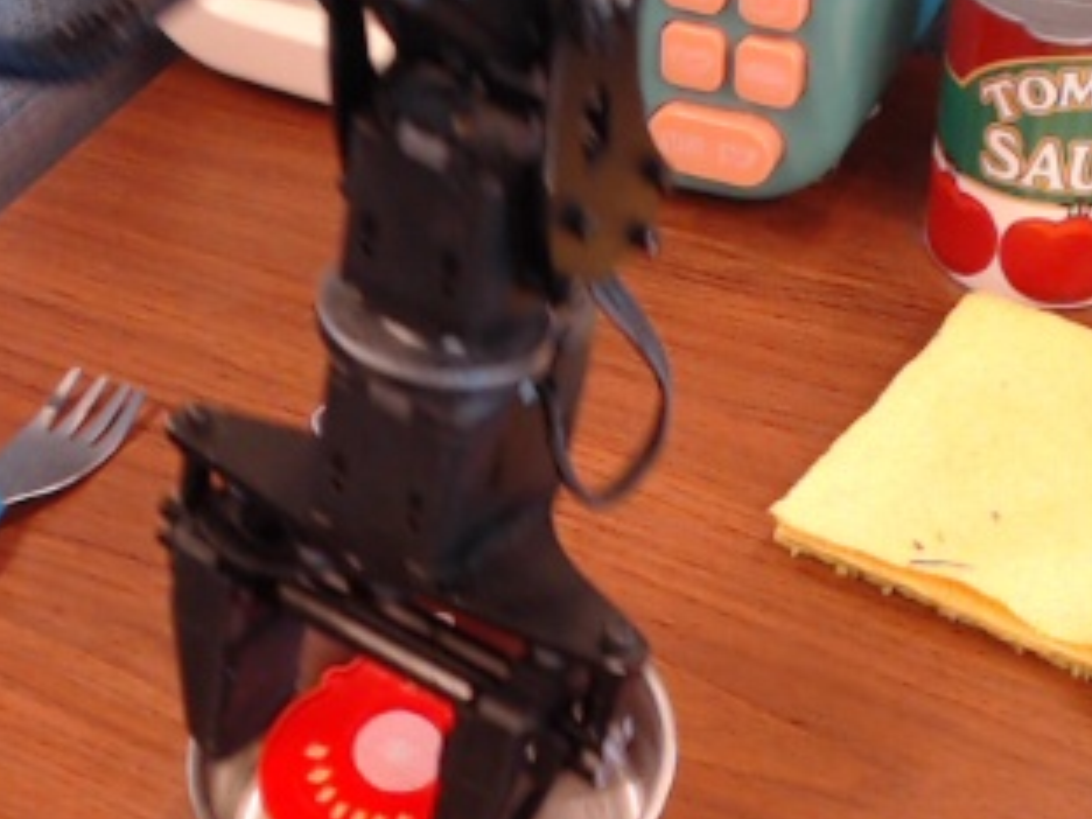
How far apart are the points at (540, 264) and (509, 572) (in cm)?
5.9
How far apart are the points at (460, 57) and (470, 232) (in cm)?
3.8
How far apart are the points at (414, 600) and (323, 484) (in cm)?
3.1
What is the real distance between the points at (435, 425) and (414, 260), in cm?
2.9
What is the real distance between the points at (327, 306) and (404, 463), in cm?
3.1
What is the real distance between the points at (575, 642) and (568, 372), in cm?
5.1
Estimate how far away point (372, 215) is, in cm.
34.4
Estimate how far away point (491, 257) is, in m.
0.338
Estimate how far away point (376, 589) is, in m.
0.397
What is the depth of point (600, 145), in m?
0.338
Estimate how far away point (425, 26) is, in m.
0.353
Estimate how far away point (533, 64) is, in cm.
35.7
